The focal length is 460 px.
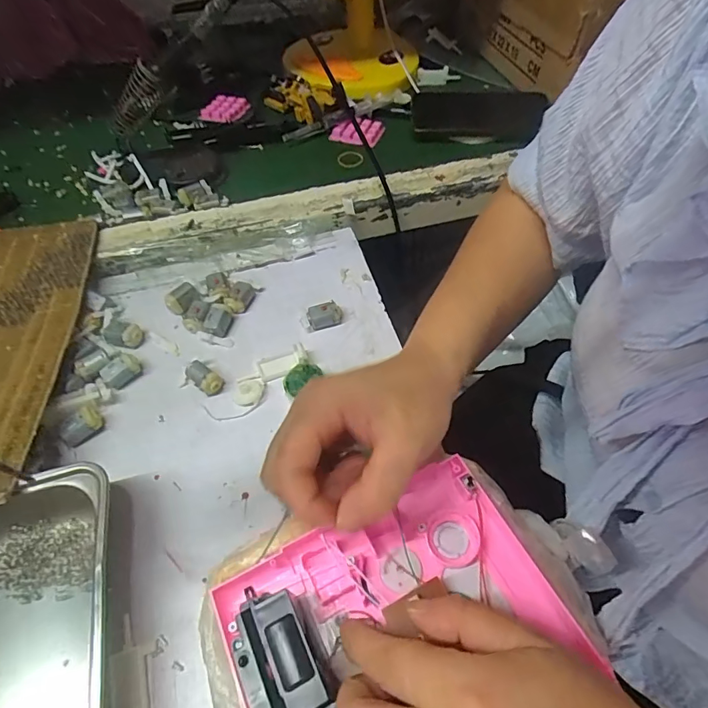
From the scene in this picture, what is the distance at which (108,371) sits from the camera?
368 millimetres

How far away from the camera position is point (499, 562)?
25.9 centimetres

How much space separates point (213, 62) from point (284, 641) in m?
0.731

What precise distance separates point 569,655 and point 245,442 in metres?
0.237

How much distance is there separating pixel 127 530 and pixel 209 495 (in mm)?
55

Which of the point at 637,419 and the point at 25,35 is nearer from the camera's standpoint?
the point at 637,419

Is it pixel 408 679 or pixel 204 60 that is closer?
pixel 408 679

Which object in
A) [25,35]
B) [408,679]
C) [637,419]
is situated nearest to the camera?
[408,679]

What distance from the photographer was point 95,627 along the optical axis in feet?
0.880

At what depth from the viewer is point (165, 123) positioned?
609 mm

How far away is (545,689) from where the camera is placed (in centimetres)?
17.4

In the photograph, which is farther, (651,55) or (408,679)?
(651,55)

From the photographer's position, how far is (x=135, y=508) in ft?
1.039

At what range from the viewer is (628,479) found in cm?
23.9

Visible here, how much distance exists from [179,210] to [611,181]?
40.2 centimetres

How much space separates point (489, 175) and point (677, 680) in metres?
0.460

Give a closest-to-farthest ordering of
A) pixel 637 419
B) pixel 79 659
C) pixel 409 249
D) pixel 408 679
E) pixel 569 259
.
pixel 408 679 < pixel 637 419 < pixel 79 659 < pixel 569 259 < pixel 409 249

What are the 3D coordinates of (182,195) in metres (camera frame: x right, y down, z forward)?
(-0.184, -0.170, 0.492)

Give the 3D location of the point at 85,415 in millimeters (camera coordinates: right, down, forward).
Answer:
(-199, 46, 341)

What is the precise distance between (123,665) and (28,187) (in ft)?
1.669

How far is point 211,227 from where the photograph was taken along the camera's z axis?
1.517 feet

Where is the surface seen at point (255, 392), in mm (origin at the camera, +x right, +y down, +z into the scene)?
(-78, 30, 363)

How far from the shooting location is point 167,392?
1.218ft
